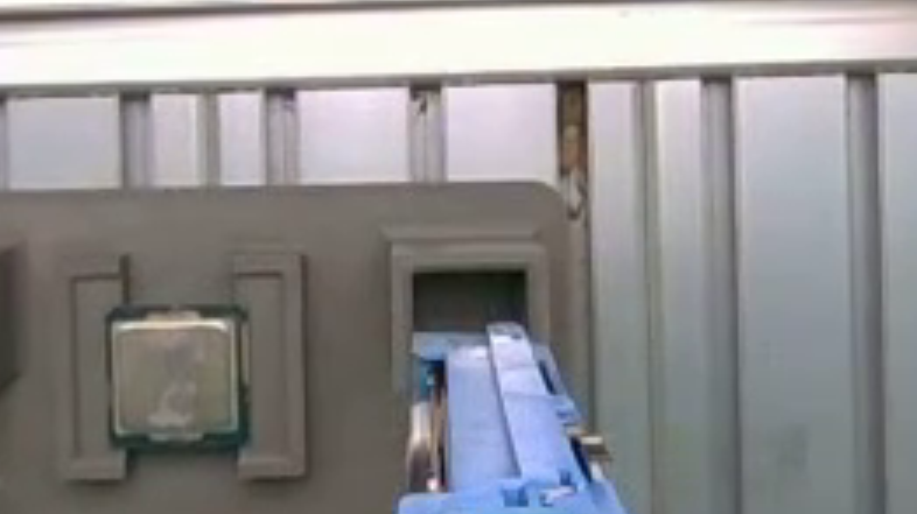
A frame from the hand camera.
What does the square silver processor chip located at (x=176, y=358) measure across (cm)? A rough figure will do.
Approximately 3 cm.
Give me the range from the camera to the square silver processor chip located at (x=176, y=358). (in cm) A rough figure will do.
36 cm or so.
